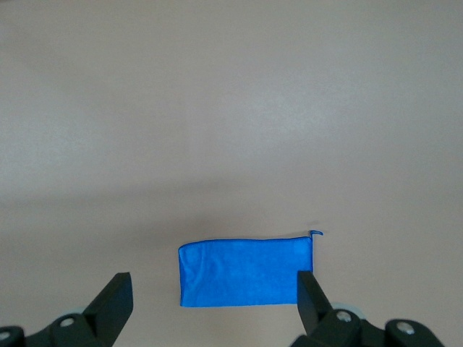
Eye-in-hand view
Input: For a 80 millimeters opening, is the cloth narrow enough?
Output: No
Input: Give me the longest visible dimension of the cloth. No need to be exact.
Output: 289 millimeters
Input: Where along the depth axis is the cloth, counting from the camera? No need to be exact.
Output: 616 millimeters
